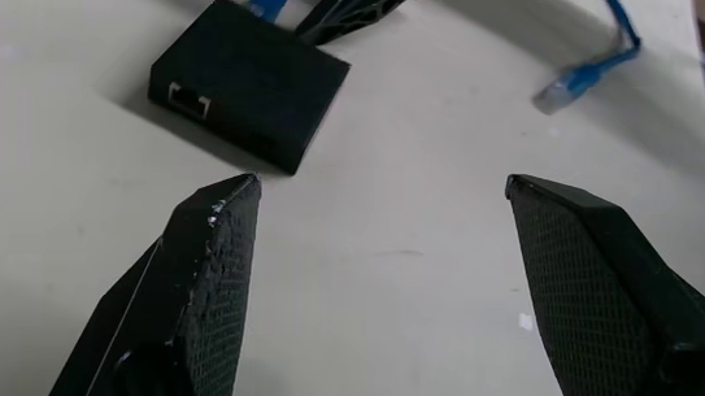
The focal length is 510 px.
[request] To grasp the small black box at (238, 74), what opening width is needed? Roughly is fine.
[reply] 5 cm.
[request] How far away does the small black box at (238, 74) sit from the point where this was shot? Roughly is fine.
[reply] 17 cm.
